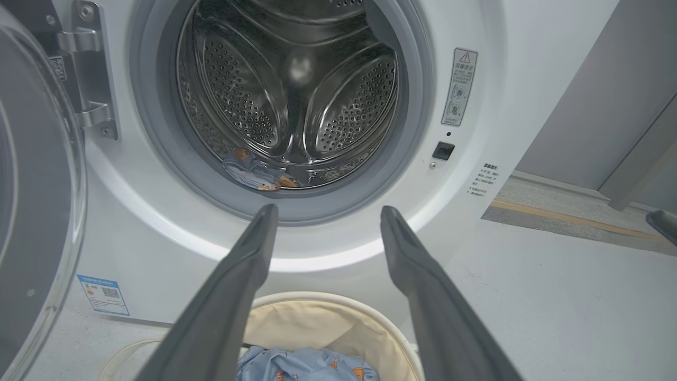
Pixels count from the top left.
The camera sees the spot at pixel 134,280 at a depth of 41.9 cm.
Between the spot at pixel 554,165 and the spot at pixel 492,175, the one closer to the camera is the spot at pixel 492,175.
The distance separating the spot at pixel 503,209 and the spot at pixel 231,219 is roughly 121.8 cm.
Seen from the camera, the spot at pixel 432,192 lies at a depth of 36.1 cm.
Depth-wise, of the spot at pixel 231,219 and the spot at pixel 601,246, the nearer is the spot at pixel 231,219.
